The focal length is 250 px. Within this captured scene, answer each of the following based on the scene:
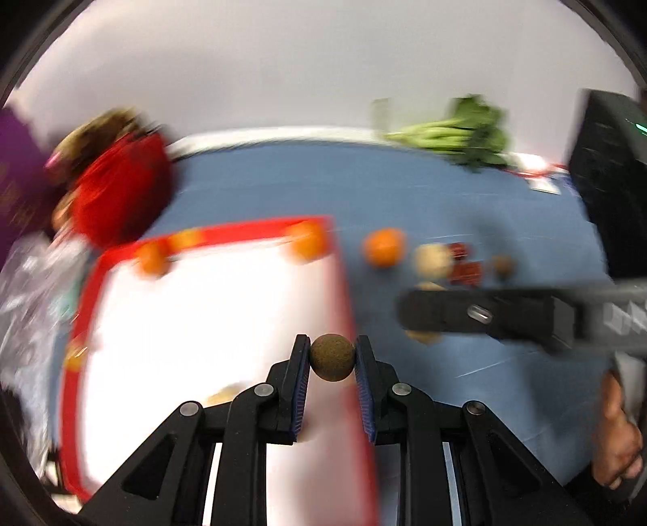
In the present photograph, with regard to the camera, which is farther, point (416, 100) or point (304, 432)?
point (416, 100)

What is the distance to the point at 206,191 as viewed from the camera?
10.57 inches

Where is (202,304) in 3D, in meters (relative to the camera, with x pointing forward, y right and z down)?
(0.192, -0.109, 0.023)

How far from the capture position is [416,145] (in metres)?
0.315

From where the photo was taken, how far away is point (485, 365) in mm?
169

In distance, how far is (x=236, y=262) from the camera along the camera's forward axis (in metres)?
0.215

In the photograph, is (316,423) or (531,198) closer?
(316,423)

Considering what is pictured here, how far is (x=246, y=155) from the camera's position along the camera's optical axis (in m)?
0.299

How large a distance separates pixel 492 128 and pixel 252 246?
1.223 feet

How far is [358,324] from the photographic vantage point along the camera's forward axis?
19.3 cm

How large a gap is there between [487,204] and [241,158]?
1.095 feet

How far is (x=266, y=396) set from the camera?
2.92 inches

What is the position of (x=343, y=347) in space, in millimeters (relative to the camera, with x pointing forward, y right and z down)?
(111, 6, 32)

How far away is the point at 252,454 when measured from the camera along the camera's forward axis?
0.050m

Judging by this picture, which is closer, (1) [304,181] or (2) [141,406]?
(2) [141,406]

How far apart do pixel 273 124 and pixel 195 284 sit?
0.956 ft

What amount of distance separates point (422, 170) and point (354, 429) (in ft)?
1.000
